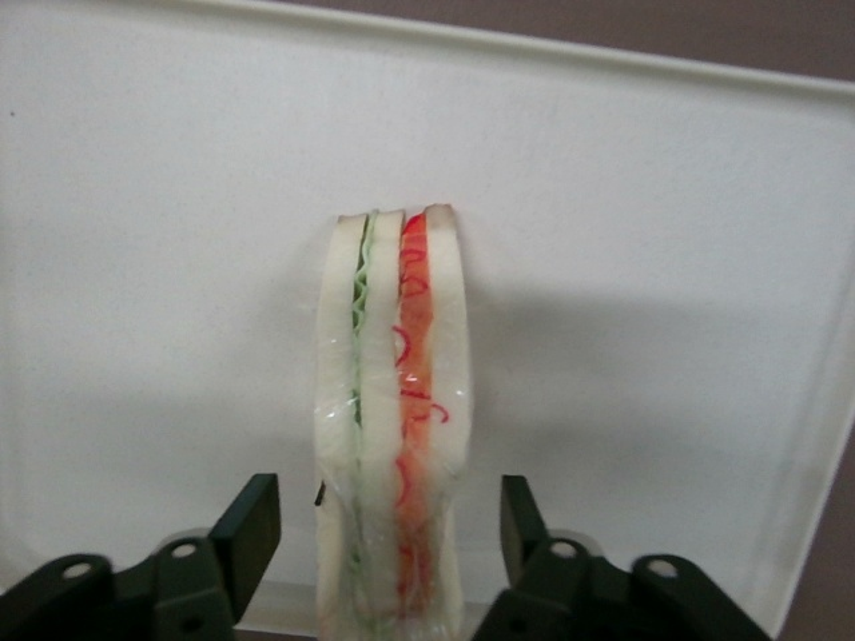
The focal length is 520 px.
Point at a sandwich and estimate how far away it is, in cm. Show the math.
Position in the image: (396, 401)
Edges: (313, 422), (472, 422)
Apparent span = 472 - 313 = 159 px
Real span ≈ 4.8 cm
Depth = focal length × real span / apparent span = 520 × 4.8 / 159 = 15.7 cm
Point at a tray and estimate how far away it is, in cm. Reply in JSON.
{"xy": [643, 266], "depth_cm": 21.2}
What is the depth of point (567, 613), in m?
0.09
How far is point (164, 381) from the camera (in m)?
0.22
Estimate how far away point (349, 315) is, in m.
0.17
